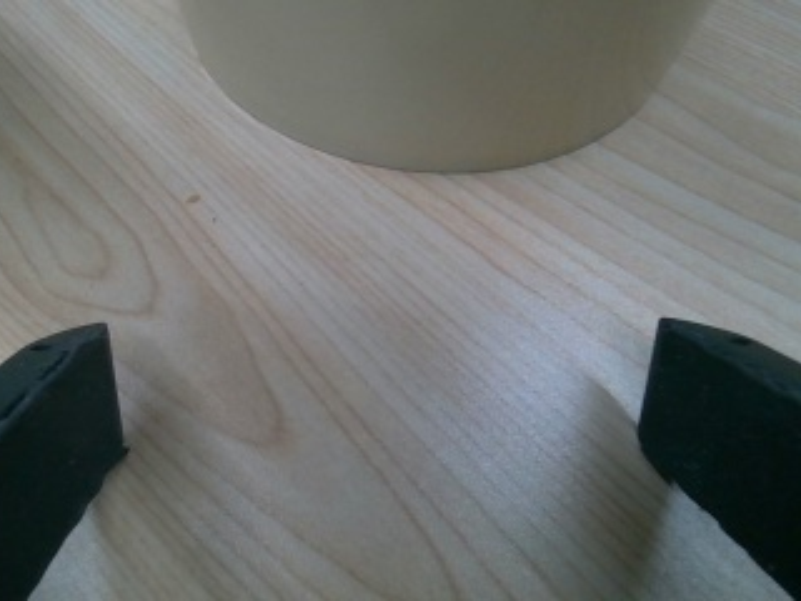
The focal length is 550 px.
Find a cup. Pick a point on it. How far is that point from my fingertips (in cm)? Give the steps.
Where the fingertips would meet: pixel (374, 332), depth ≈ 11.2 cm
Cup: pixel (409, 83), depth ≈ 10.4 cm
Ahead = object depth - fingertip depth = 10.4 - 11.2 = -0.8 cm
Right of the fingertips ≈ 0.6 cm
Down from the fingertips ≈ -4.8 cm
Distance = √(ahead² + right² + down²) = √((-0.8)² + 0.6² + (-4.8)²) = 4.9 cm
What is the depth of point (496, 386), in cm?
10.0
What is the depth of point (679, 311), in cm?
10.7
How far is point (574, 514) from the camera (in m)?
0.090
